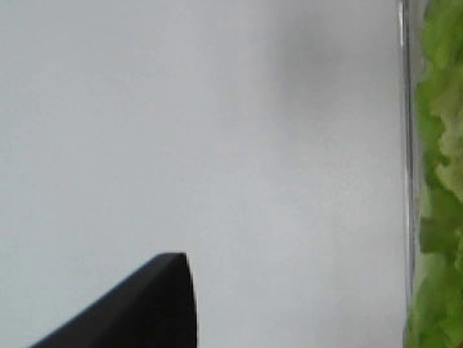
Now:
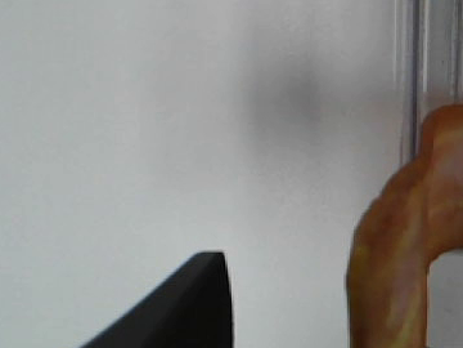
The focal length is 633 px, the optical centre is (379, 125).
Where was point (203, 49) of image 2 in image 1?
[261, 294]
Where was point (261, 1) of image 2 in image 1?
[304, 259]
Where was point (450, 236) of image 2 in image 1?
out of view
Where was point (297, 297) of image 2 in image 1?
out of view
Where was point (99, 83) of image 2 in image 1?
hidden
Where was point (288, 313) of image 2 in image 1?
out of view
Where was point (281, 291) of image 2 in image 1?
out of view
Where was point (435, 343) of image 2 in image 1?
out of view
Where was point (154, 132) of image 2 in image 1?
out of view
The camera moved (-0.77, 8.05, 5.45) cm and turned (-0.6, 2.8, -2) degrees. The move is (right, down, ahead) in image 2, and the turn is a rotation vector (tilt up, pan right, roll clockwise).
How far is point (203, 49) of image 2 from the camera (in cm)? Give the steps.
Same point in image 1: (261, 294)
Lens distortion: small
With the camera's turn undone = (261, 294) rotated by (0.6, -2.8, 2) degrees = (223, 284)
Disparity in y = 284 − 49 = 235 px
Pixels from centre = 284 − 125 = 159 px
Depth = (focal length × move down − pixels from centre × move ahead) / disparity = (633 × 8.05 − 159 × 5.45) / 235 = (5095.65 − 866.55) / 235 = 4229.1 / 235 = 18.0 cm
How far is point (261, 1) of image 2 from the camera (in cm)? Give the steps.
Same point in image 1: (304, 259)
Lens distortion: small
With the camera's turn undone = (304, 259) rotated by (0.6, -2.8, 2) degrees = (268, 250)
Disparity in y = 250 − 1 = 249 px
Pixels from centre = 250 − 125 = 125 px
Depth = (focal length × move down − pixels from centre × move ahead) / disparity = (633 × 8.05 − 125 × 5.45) / 249 = (5095.65 − 681.25) / 249 = 4414.4 / 249 = 17.7 cm
